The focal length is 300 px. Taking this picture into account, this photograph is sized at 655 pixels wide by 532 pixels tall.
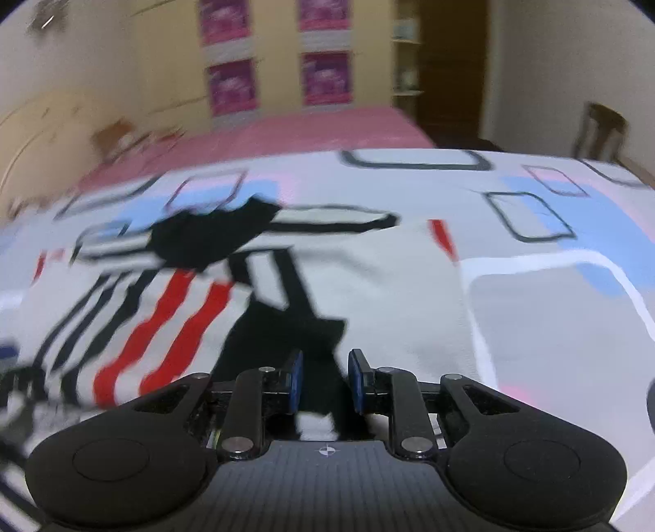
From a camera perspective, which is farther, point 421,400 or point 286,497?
point 421,400

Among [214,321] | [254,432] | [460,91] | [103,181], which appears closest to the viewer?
[254,432]

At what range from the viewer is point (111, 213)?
1.221 feet

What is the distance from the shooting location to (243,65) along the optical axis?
1.85 m

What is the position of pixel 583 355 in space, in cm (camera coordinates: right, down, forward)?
(19.6, 5.6, 16.8)

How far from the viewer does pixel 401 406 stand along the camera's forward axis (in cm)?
7.3

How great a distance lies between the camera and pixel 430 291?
0.741 feet

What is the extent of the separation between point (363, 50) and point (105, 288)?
2.50 metres

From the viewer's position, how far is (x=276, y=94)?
205.6 centimetres

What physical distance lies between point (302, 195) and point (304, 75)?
7.300 ft

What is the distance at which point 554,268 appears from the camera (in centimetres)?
24.1

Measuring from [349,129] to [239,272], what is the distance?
138.9 centimetres

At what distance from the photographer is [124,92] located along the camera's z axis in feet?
5.02

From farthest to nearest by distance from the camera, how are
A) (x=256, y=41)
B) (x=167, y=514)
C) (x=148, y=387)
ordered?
(x=256, y=41) → (x=148, y=387) → (x=167, y=514)

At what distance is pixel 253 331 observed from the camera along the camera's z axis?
0.19 meters

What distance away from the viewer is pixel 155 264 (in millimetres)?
268

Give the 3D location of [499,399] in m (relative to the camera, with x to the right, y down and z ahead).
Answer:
(0.048, 0.033, 0.072)

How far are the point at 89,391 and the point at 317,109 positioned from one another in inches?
98.94

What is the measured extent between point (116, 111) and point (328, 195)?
7.078ft

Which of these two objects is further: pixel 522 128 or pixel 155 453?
pixel 522 128

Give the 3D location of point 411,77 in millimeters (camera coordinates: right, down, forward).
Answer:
(788, -1963, 2363)

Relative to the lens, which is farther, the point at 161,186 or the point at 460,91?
the point at 460,91

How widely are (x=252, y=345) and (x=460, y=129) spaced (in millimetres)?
3432
